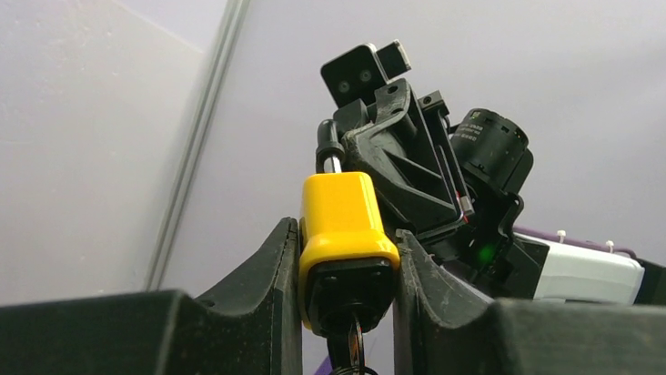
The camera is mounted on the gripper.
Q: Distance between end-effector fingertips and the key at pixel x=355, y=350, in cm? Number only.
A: 4.6
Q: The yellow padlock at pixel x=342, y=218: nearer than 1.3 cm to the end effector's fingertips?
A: no
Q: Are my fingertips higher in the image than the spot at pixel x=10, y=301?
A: yes
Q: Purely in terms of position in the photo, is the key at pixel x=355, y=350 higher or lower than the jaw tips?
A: lower
